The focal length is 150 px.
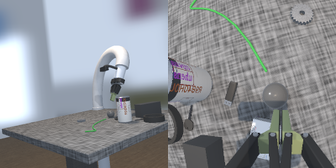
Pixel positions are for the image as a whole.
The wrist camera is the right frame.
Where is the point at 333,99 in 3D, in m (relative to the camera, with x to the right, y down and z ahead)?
(0.144, 0.030, 0.233)

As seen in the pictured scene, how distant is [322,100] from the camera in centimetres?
23.8

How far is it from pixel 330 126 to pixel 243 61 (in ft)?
0.66

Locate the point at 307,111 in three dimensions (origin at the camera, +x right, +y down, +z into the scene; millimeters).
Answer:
(98, 50, 242)

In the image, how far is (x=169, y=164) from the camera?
1.005 feet

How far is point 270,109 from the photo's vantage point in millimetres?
258

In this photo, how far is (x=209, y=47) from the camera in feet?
0.97

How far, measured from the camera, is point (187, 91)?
0.21 metres

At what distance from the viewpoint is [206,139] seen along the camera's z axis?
0.846 ft

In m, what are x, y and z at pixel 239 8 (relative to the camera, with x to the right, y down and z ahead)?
(-0.032, -0.163, 0.288)

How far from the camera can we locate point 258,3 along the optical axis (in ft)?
0.92

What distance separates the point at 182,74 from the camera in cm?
19.5

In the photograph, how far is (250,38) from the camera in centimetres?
27.6
